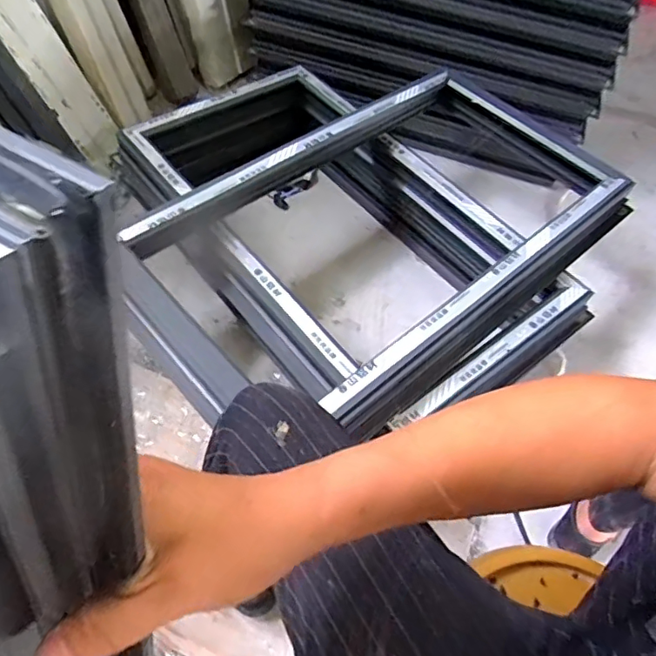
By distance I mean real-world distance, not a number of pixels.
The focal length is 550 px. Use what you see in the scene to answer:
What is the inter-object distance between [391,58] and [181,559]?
1.442 m

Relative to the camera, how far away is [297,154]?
102.5 centimetres

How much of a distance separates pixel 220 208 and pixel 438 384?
1.638ft

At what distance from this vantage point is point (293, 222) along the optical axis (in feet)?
4.349

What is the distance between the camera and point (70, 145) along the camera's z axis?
4.049 feet

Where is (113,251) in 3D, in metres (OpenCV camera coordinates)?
(-0.326, -0.117, 0.836)

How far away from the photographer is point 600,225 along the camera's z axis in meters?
1.041

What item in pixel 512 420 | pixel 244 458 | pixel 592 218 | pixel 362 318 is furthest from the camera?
pixel 362 318

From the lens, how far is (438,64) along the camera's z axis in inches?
54.08

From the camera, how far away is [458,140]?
4.846 ft

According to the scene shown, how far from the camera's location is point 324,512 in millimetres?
245

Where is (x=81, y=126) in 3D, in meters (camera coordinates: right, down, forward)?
(-0.548, -0.447, 1.223)

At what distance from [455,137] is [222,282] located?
817 mm

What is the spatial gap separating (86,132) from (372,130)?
63.8 cm

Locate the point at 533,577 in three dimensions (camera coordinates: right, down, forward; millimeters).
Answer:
(220, 267, 589)

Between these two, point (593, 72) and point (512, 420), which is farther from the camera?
point (593, 72)

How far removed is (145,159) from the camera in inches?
43.41

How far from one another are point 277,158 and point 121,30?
721mm

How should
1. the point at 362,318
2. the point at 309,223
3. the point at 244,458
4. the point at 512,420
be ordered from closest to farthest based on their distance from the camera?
the point at 512,420 → the point at 244,458 → the point at 362,318 → the point at 309,223

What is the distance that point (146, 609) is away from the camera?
21.0cm

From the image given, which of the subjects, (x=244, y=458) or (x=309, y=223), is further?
(x=309, y=223)

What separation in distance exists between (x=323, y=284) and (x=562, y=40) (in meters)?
0.750

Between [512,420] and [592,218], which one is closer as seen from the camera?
[512,420]
